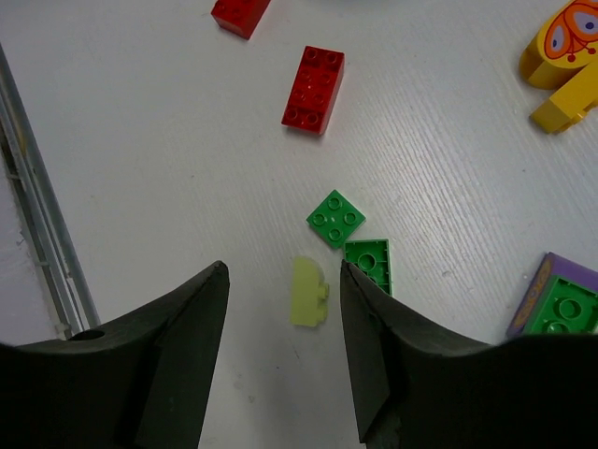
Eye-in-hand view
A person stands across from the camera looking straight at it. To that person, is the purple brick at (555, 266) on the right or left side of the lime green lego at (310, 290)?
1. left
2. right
1
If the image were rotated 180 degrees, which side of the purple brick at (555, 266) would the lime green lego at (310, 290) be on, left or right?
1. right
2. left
1
